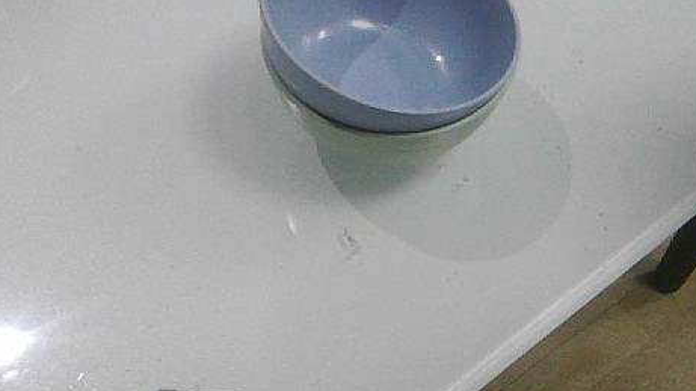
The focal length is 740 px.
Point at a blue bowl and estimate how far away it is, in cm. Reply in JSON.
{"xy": [393, 40], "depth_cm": 43.2}
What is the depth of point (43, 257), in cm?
38.5
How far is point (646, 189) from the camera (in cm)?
41.3
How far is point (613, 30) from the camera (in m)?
0.467
